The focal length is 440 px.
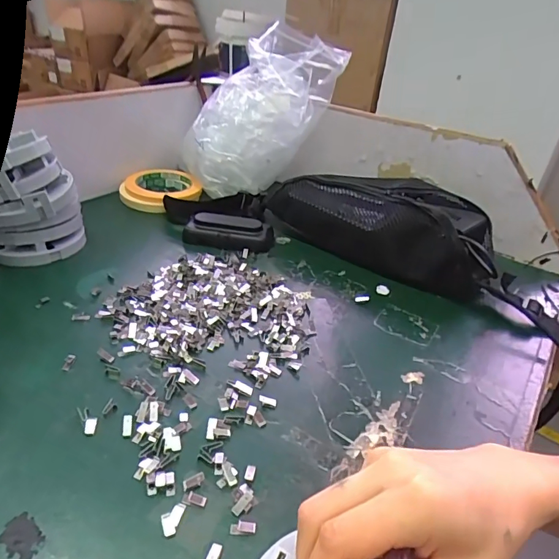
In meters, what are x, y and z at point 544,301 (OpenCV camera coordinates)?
(0.298, 0.025, 0.500)

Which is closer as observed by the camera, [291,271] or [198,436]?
[198,436]

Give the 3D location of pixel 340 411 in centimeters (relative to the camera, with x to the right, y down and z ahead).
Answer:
(4.7, 10.1, 33.9)

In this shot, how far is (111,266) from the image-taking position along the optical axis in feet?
1.575

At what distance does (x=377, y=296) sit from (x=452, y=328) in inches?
3.15

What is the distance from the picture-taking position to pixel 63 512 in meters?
0.258

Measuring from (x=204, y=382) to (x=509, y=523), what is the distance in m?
0.223

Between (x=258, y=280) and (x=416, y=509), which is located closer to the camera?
(x=416, y=509)

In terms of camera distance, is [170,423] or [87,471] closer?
[87,471]

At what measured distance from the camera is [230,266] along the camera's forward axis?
0.493m

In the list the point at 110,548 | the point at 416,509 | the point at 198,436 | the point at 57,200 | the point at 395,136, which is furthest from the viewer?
the point at 395,136

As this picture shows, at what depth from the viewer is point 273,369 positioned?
0.367m

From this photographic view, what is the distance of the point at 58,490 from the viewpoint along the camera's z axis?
0.882 ft

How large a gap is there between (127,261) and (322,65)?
0.390 meters

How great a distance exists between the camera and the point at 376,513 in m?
0.188

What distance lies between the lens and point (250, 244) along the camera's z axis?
1.721ft

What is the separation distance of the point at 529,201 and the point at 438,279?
166 millimetres

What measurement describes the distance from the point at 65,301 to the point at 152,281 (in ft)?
0.273

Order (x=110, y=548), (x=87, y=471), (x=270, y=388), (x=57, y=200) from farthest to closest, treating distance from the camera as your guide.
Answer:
(x=57, y=200), (x=270, y=388), (x=87, y=471), (x=110, y=548)

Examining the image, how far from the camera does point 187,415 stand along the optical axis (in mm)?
322

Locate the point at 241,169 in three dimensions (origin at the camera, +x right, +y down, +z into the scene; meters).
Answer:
(-0.052, -0.150, 0.605)

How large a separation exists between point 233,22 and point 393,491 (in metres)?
1.658

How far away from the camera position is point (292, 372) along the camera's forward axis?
0.370 m
